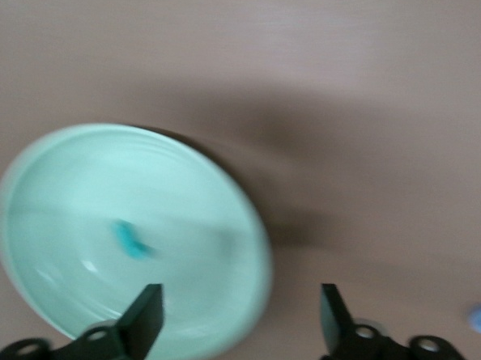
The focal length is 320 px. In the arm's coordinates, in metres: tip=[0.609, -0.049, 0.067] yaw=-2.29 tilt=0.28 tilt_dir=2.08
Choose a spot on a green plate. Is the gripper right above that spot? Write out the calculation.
Green plate: at (202, 213)
Spot straight below the gripper: (254, 235)
Offset right in the image ≈ -0.039 m
Offset up in the image ≈ 0.010 m
Image right, in the arm's axes = (cos(yaw), sin(yaw)) = (cos(-2.29), sin(-2.29)) = (-0.659, -0.752)
Image up, in the arm's axes = (-sin(yaw), cos(yaw)) = (0.752, -0.659)
Move = offset right × image right + offset up × image up = -0.039 × (-0.659, -0.752) + 0.010 × (0.752, -0.659) = (0.033, 0.023) m
Target = tip + move = (0.609, -0.049) + (0.033, 0.023) = (0.642, -0.026) m
Distance to move = √(0.033² + 0.023²) = 0.040 m
Lined up (within 0.02 m)? 0.040 ≥ 0.02, so no
